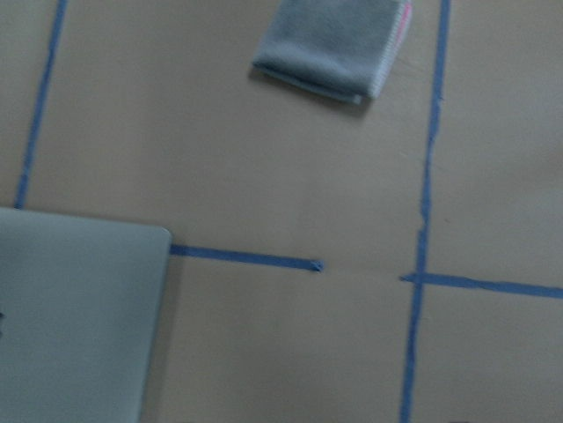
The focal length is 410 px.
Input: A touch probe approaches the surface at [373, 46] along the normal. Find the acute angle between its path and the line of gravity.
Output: ~6°.
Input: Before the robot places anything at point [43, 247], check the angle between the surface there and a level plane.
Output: ~1°.
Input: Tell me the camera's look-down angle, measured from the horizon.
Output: ~82°.
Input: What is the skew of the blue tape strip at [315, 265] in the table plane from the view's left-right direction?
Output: ~7°.
